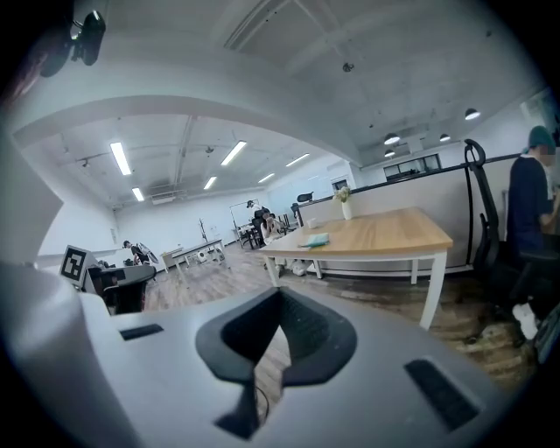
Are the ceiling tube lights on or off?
The ceiling tube lights are on.
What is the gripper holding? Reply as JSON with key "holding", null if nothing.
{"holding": null}
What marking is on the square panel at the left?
A black-and-white fiducial-style pattern
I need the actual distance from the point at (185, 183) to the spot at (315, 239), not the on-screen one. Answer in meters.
5.91m
